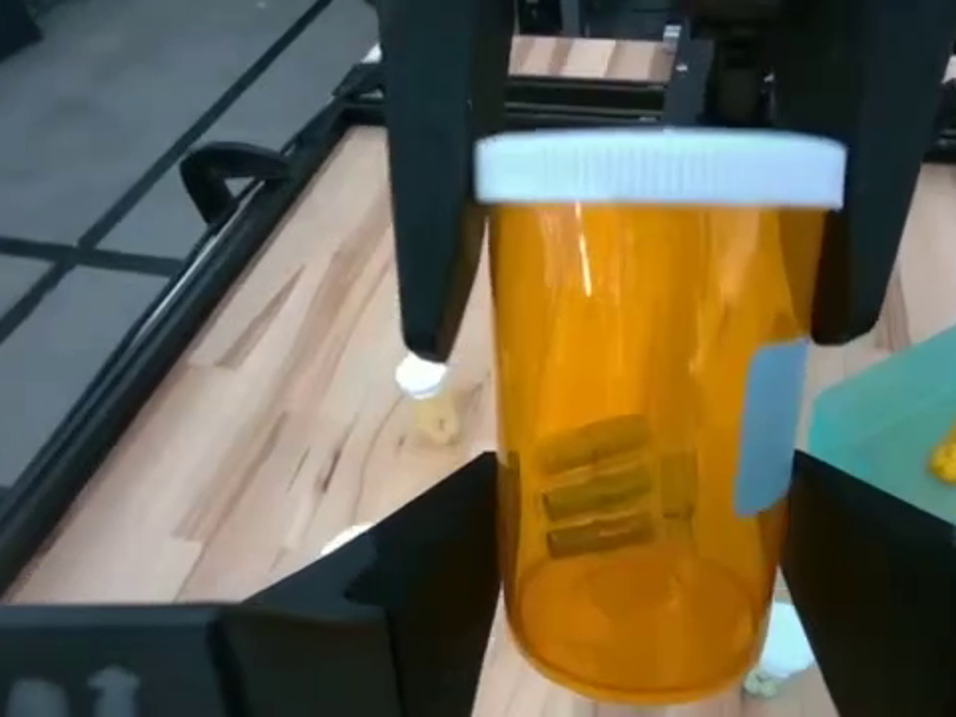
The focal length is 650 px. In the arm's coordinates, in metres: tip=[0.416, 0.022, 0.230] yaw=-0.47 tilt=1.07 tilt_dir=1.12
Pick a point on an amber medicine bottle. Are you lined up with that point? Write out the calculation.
Amber medicine bottle: at (638, 439)
Spot straight below the gripper: (633, 477)
Error right in the image ≈ -0.001 m
Error up in the image ≈ -0.015 m, after correcting for the viewing angle (in raw pixels, the point is above the landing spot)
Image right, in the arm's axes = (cos(yaw), sin(yaw)) = (cos(-0.47), sin(-0.47)) = (0.892, -0.453)
Image up, in the arm's axes = (-sin(yaw), cos(yaw)) = (0.453, 0.892)
Move = error right × image right + error up × image up = -0.001 × (0.892, -0.453) + (-0.015) × (0.453, 0.892) = (-0.008, -0.013) m
Target = tip + move = (0.416, 0.022) + (-0.008, -0.013) = (0.408, 0.009) m
Length of the move = √((-0.008)² + (-0.013)²) = 0.015 m
Lined up (within 0.02 m)? 0.015 < 0.02, so yes
